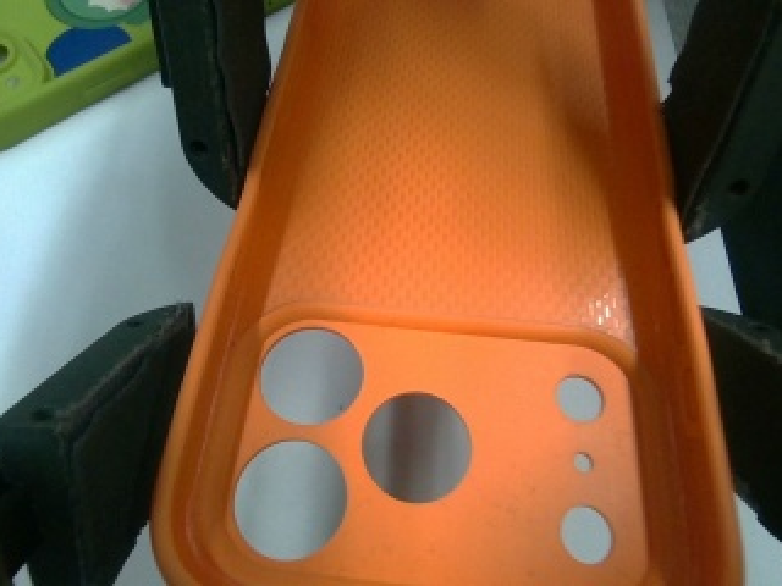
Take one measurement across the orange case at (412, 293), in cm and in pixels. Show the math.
Actual size ≈ 6.7 cm
Edge pixels: (211, 293), (692, 293)
Size in the image = 692 - 211 = 481 px
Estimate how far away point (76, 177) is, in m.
0.181
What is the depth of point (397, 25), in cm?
11.9
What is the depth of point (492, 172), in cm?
10.4
